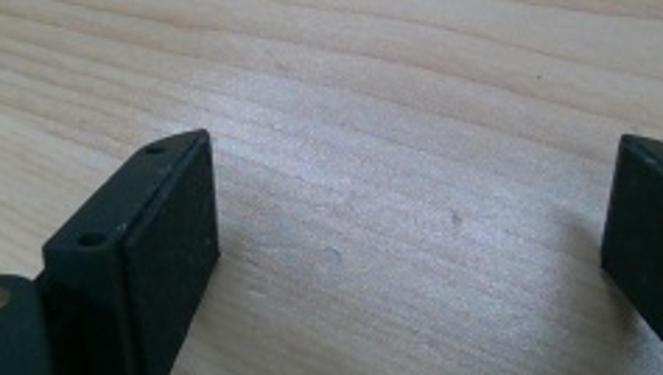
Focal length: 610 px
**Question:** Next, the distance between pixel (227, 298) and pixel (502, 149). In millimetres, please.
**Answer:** 56 mm.

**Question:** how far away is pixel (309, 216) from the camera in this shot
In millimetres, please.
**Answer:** 109 mm.

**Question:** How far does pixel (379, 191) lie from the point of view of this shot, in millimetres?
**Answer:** 110 mm.

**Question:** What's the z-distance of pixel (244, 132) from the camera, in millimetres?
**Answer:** 117 mm.

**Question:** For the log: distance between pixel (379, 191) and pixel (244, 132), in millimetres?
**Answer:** 28 mm.

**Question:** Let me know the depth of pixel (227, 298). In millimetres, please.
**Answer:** 103 mm.

